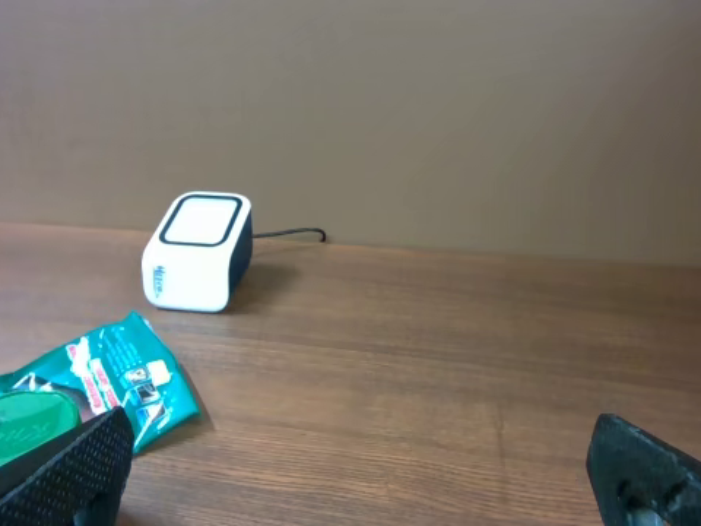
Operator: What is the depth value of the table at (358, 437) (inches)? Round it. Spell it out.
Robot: thirteen inches
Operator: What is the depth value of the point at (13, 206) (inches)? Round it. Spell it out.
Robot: twenty-seven inches
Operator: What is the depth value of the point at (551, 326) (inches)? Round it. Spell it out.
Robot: eighteen inches
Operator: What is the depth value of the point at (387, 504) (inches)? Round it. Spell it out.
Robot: eleven inches
